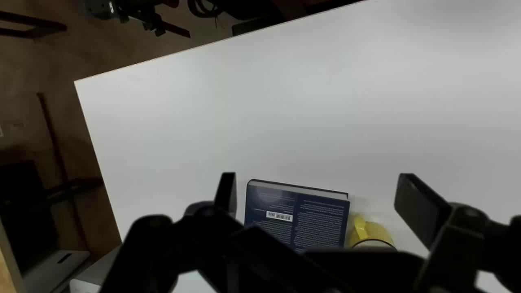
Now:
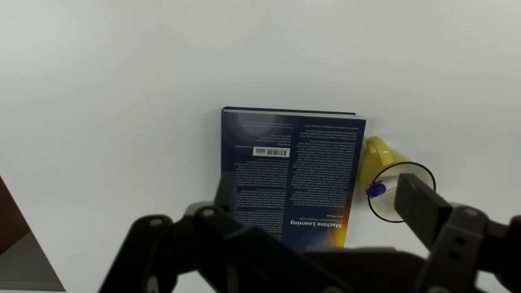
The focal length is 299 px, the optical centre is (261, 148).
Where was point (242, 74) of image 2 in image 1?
[264, 158]
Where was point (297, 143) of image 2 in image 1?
[298, 212]
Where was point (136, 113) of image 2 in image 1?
[194, 177]
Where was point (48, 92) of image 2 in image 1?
[145, 159]
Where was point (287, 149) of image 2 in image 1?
[290, 216]
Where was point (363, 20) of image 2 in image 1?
[351, 128]
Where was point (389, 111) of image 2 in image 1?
[375, 194]
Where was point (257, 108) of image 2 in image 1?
[274, 182]
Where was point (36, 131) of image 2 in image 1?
[135, 182]
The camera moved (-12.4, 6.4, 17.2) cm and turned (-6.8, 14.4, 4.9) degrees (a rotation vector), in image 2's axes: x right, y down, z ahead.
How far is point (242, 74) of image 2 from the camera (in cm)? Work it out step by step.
Same point in image 1: (264, 158)
Lens distortion: small
Corrected for the turn = (264, 158) rotated by (6.8, -14.4, -4.9) degrees = (187, 125)
Parallax in x = 187 - 242 = -55 px
Pixels from centre = 187 - 261 = -74 px
Depth = (focal length * move right - pixels from centre * move ahead) / parallax = (299 * (-12.4) - (-74) * 17.2) / (-55) = (-3707.6 - (-1272.8)) / (-55) = -2434.8 / (-55) = 44.3 cm
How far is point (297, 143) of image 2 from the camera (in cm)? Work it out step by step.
Same point in image 1: (298, 212)
Lens distortion: small
Corrected for the turn = (298, 212) rotated by (6.8, -14.4, -4.9) degrees = (226, 175)
Parallax in x = 226 - 297 = -71 px
Pixels from centre = 226 - 261 = -35 px
Depth = (focal length * move right - pixels from centre * move ahead) / parallax = (299 * (-12.4) - (-35) * 17.2) / (-71) = (-3707.6 - (-602)) / (-71) = -3105.6 / (-71) = 43.7 cm
